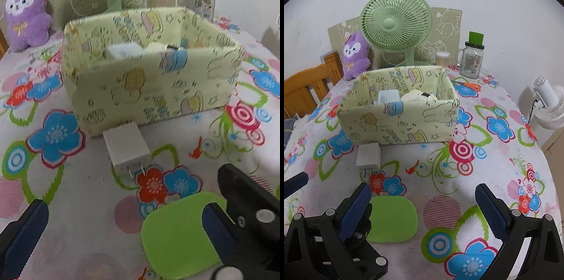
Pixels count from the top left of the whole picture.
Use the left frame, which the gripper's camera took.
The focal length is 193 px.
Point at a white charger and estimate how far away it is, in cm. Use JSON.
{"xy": [127, 149], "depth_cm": 19.3}
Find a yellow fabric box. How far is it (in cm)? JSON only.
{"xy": [153, 79], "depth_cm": 17.0}
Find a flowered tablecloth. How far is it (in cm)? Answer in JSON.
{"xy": [72, 203], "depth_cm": 19.1}
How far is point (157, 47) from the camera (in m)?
0.265
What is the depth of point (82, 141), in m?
0.234
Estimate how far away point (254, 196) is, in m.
0.065
